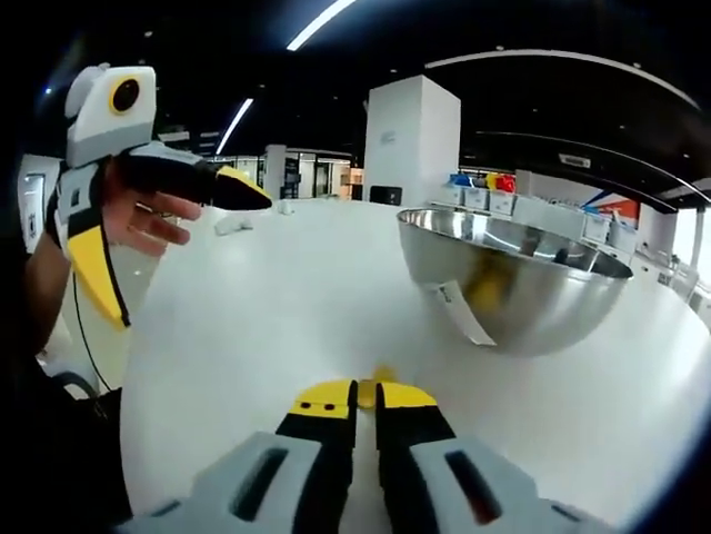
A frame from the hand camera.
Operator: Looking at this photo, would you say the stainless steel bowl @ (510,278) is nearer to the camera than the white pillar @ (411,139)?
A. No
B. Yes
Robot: B.
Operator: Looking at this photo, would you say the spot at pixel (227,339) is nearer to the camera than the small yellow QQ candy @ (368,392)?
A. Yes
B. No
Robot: B.
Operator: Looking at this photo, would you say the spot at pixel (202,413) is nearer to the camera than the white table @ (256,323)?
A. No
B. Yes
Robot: B.
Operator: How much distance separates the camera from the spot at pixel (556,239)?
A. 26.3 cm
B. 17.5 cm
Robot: B.
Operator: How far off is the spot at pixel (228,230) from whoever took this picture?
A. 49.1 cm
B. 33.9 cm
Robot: A.
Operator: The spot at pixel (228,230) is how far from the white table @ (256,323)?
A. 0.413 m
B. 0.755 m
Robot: A.
